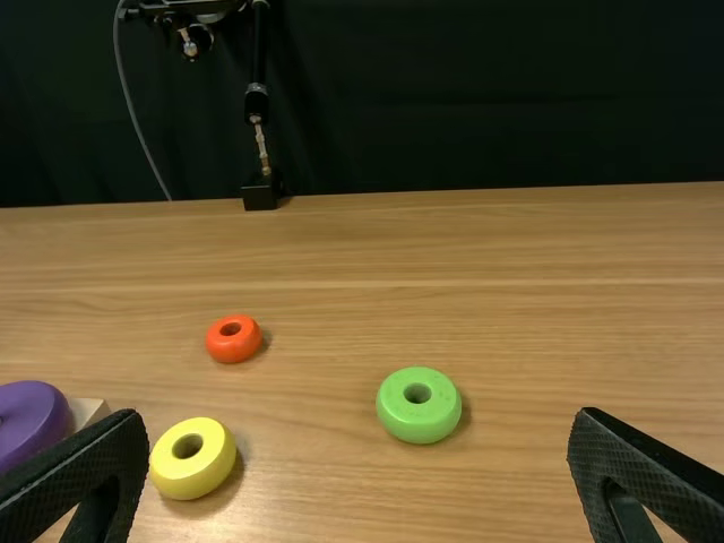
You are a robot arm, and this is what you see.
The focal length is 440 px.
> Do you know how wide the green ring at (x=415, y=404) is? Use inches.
~2.0 inches
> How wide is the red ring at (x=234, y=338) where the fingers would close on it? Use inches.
~1.6 inches
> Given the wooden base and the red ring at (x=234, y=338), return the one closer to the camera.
the wooden base
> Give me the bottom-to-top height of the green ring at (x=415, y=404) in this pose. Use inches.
~0.8 inches
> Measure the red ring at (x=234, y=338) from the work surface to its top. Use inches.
~0.8 inches
